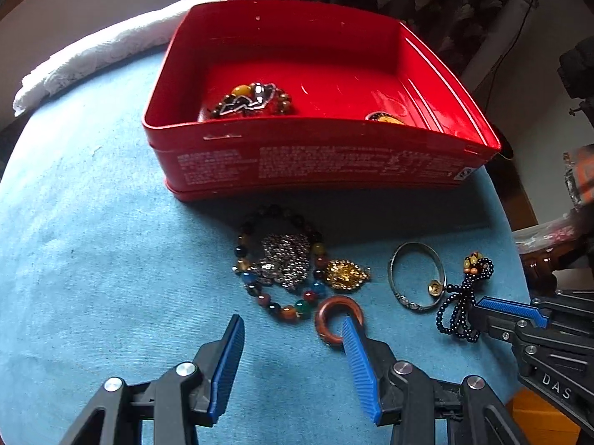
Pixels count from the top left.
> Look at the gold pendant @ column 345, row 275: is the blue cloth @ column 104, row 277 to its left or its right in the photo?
left
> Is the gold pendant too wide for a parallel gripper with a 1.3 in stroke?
no
